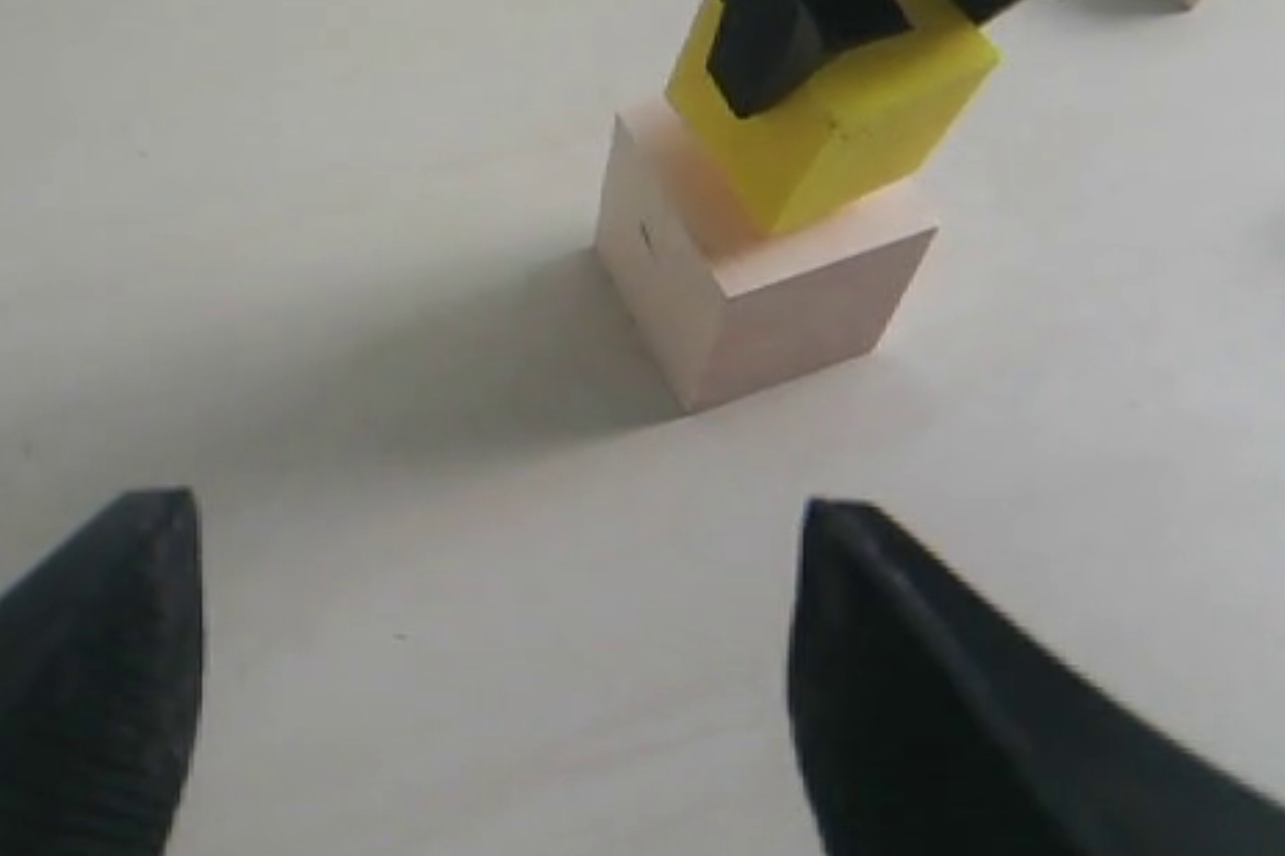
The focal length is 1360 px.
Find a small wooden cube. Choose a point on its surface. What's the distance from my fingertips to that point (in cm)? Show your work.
Where the fingertips would meet: pixel (516, 596), depth ≈ 12.0 cm
Small wooden cube: pixel (740, 308), depth ≈ 42.6 cm
Forward = object depth - fingertip depth = 42.6 - 12.0 = 30.6 cm
Right of the fingertips ≈ 7.5 cm
Down from the fingertips ≈ -0.8 cm
Straight-line distance = √(forward² + right² + down²) = √(30.6² + 7.5² + (-0.8)²) = 31.5 cm
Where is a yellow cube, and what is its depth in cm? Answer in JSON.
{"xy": [857, 128], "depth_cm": 37.6}
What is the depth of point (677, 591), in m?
0.441
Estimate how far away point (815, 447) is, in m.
0.473
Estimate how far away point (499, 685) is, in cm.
42.1
